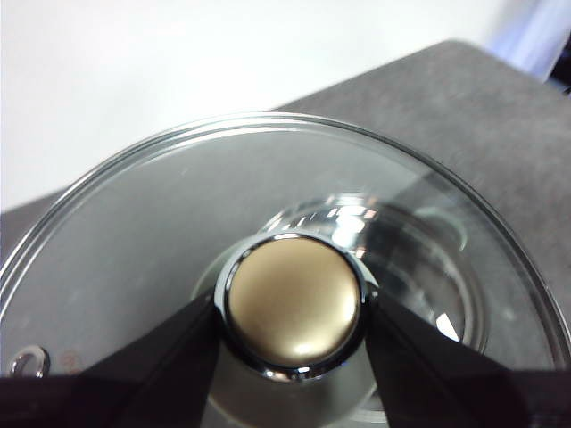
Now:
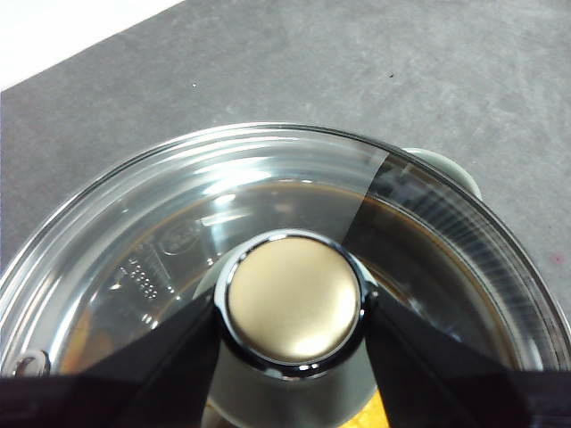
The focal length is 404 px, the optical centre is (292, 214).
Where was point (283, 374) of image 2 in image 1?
moved
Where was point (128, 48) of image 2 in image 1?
hidden
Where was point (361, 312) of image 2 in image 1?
moved
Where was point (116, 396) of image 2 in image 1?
on the gripper
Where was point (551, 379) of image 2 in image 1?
on the gripper
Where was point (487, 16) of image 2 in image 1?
[521, 128]
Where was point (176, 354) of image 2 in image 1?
on the gripper
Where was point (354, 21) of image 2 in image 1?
[422, 120]
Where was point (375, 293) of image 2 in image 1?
on the gripper
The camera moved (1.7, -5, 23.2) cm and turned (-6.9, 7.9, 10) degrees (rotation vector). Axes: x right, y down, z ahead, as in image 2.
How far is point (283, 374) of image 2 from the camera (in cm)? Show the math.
In image 1: it moved, so can't triangulate
Depth by eye ≈ 10.7 cm
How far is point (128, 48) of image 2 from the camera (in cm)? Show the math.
In image 1: hidden, so can't triangulate
Depth by eye ≈ 48.7 cm
